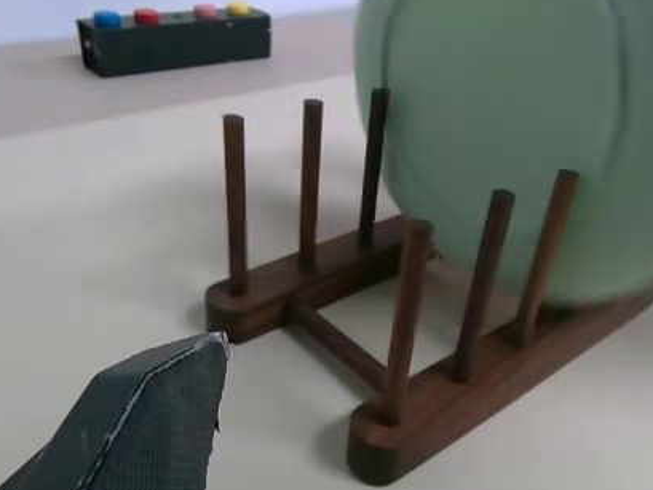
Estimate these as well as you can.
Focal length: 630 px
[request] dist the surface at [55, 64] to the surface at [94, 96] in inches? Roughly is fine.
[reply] 3
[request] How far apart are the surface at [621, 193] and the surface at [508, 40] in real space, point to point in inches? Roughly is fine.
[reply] 3
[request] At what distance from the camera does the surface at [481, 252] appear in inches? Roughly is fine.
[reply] 9
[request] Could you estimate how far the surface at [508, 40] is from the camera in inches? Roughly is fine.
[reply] 9
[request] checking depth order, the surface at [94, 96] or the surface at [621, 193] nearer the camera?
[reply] surface at [621, 193]
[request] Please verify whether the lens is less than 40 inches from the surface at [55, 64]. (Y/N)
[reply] Y
